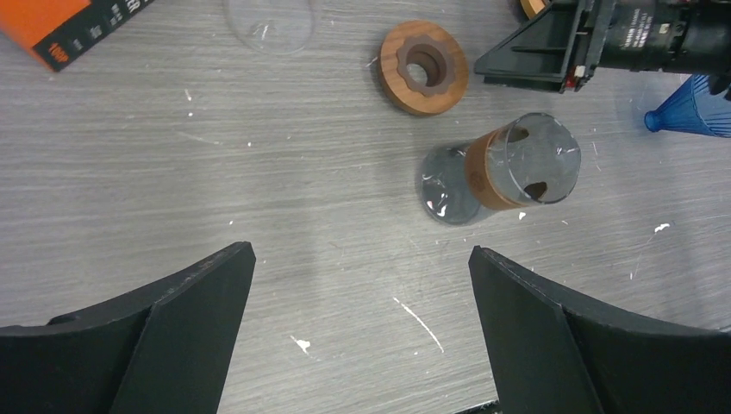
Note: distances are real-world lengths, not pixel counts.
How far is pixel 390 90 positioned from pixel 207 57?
0.172 m

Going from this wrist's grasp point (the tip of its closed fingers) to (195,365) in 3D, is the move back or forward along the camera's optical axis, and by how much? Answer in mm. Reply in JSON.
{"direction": "back", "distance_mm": 49}

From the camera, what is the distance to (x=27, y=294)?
27.6 centimetres

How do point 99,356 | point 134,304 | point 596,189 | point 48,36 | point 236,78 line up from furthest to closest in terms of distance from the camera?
1. point 596,189
2. point 236,78
3. point 48,36
4. point 134,304
5. point 99,356

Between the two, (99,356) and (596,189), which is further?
(596,189)

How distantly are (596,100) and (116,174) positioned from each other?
0.559 m

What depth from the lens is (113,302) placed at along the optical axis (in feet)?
0.284

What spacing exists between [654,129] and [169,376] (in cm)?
64.1

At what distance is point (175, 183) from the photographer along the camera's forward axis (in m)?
0.318

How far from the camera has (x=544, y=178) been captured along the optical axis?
285 mm

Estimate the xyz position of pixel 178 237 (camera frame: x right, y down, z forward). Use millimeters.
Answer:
(-158, 24, 314)

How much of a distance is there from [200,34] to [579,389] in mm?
381

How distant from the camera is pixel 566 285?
441 millimetres

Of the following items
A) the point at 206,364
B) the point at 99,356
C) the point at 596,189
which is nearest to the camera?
the point at 99,356

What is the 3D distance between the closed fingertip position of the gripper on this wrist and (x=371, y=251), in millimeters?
220

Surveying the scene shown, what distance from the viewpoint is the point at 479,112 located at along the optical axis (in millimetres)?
428

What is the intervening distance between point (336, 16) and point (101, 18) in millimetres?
207

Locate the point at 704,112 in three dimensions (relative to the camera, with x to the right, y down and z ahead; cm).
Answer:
(40.2, -11.5, 43.7)

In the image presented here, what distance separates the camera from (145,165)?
12.26 inches

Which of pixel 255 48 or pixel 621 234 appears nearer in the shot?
pixel 255 48

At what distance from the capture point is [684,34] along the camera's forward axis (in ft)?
0.962

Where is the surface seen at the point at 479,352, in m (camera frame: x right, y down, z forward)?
(0.121, 0.152, 0.394)

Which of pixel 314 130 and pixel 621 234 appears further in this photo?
pixel 621 234

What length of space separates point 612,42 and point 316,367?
384 millimetres

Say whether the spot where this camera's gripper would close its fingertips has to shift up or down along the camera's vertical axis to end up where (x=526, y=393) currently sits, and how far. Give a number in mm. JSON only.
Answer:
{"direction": "down", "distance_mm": 31}

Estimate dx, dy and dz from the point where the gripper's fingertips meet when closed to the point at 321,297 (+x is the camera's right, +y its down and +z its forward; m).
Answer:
(-0.039, 0.064, 0.197)

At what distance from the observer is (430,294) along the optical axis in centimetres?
38.3
